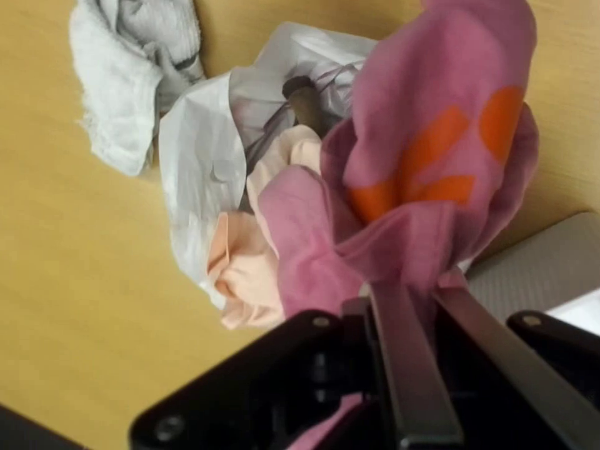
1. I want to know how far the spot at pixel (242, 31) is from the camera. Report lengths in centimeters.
46.7 cm
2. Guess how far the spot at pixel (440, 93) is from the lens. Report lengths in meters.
0.146 m
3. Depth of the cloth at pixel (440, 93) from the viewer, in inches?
5.7 in
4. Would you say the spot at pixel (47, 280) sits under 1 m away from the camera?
yes
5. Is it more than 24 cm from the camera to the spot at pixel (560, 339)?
no
